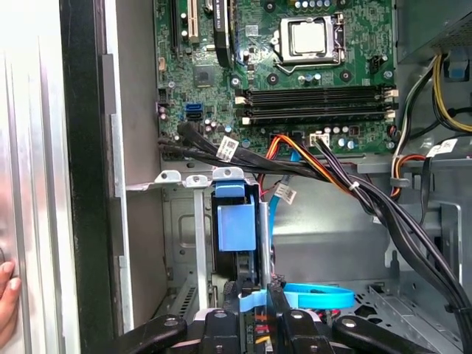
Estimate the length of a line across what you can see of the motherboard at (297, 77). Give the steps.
Real size: about 24.2 cm
Edge pixels: (158, 77), (394, 77)
Size in the image = 394 - 158 = 236 px
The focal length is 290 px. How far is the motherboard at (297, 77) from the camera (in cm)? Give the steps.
Depth = focal length * real size / size in the image = 290 * 24.2 / 236 = 29.7 cm
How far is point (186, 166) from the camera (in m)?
0.312
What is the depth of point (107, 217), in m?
0.151
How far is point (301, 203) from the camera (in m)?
0.320
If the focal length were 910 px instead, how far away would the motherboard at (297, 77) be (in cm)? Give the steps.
Depth = focal length * real size / size in the image = 910 * 24.2 / 236 = 93.3 cm
